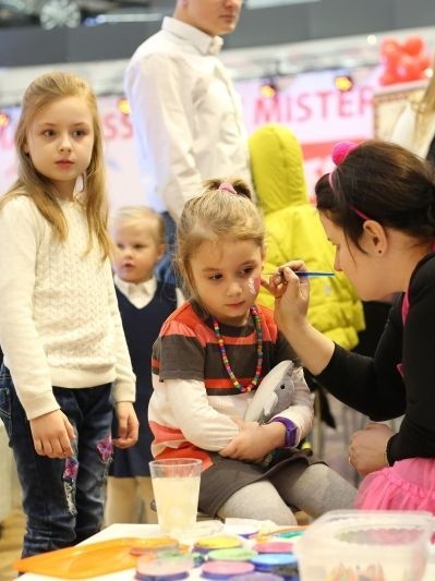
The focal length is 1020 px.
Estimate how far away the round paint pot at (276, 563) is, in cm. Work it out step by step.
Opposite edges: (250, 561), (297, 561)
Physical size ≈ 6.7 cm
Size in the image = 297 − 250 = 47 px
Distance = focal length × physical size / size in the image = 1020 × 6.7 / 47 = 145.4 cm
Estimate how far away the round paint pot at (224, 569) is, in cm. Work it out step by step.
Opposite edges: (201, 570), (253, 570)
Physical size ≈ 7.3 cm
Size in the image = 253 − 201 = 52 px
Distance = focal length × physical size / size in the image = 1020 × 7.3 / 52 = 143.2 cm
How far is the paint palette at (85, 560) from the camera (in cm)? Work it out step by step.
Opposite edges: (20, 574), (176, 542)
Physical size ≈ 24.2 cm
Size in the image = √((176 − 20)² + (574 − 542)²) = 159 px
Distance = focal length × physical size / size in the image = 1020 × 24.2 / 159 = 155.2 cm
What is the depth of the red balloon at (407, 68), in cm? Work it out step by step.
Opposite edges: (407, 54), (407, 82)
Physical size ≈ 22.3 cm
Size in the image = 82 − 54 = 28 px
Distance = focal length × physical size / size in the image = 1020 × 22.3 / 28 = 812.4 cm
